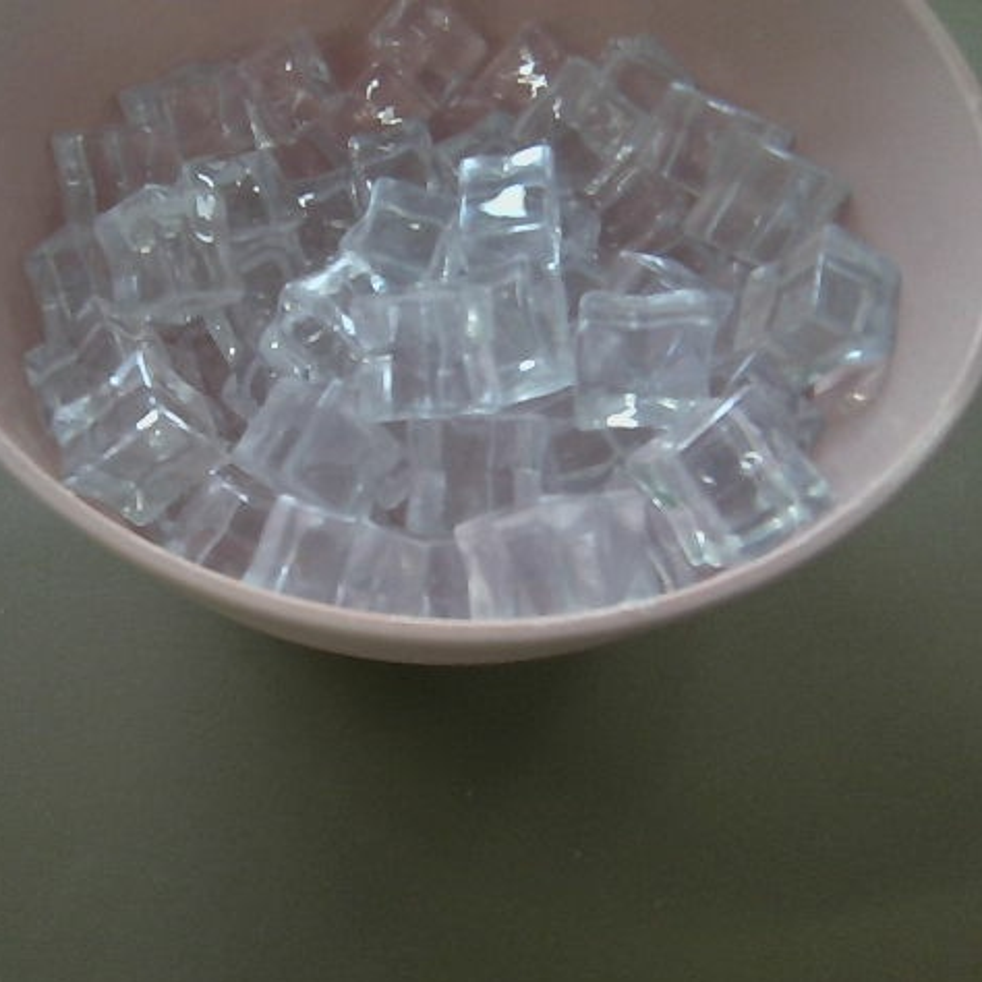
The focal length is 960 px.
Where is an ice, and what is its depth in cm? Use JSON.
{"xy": [645, 347], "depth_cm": 19.3}
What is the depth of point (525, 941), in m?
0.208
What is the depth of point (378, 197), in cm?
21.8
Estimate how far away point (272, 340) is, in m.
0.205
